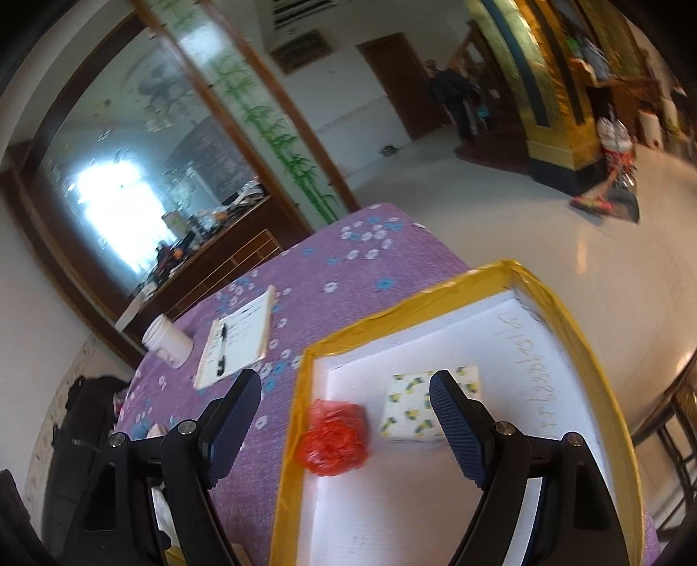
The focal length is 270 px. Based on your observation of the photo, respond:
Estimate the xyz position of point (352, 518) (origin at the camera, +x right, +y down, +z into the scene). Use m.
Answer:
(0.007, 0.170, 0.158)

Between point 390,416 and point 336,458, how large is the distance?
54 millimetres

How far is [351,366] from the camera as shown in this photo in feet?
0.905

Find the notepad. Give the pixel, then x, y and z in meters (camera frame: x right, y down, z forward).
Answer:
(244, 337), at (-0.177, 0.065, 0.452)

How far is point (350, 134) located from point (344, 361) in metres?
4.436

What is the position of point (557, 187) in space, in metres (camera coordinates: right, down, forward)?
(1.522, -0.809, 1.318)

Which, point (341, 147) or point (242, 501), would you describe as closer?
point (242, 501)

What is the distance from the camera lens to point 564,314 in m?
0.138

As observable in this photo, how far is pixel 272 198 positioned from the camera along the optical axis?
1058 millimetres

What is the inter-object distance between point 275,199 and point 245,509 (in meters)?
1.097

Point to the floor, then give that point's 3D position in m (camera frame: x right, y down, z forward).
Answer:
[500,209], at (1.083, -0.635, 1.542)

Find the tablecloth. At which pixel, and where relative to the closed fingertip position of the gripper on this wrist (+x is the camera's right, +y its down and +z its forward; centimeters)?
(357, 270), offset (2.1, -8.4, 28.8)

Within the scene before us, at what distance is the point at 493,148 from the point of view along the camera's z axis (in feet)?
6.589

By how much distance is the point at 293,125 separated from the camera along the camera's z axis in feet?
3.362

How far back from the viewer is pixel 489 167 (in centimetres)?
204.6

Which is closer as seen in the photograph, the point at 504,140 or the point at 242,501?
the point at 242,501

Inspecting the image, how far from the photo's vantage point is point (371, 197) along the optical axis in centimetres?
289.4

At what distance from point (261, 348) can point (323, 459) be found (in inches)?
9.53

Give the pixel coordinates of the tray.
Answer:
(579,330)

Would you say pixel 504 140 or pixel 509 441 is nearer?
pixel 509 441

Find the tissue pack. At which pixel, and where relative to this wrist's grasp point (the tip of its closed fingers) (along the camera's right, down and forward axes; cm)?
[412, 409], offset (4.9, 4.3, 5.0)

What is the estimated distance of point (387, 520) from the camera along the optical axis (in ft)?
0.479

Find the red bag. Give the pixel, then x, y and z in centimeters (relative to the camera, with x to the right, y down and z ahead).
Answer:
(333, 438), at (-0.9, 10.8, 19.2)
